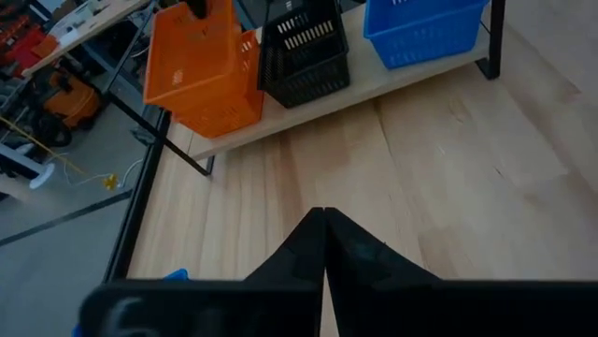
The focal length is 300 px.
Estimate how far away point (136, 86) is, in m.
2.752
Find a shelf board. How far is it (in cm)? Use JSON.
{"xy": [375, 80], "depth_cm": 35.7}
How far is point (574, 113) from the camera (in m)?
0.282
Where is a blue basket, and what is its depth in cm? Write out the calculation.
Position in the image: (418, 31)
Edges: (364, 34), (476, 34)
Apparent size = 476 - 364 = 112 px
True size ≈ 11.1 cm
Depth = focal length · true size / apparent size = 300 · 11.1 / 112 = 29.7 cm
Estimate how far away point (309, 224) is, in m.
0.089
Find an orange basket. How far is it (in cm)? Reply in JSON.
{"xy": [219, 116], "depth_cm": 38.8}
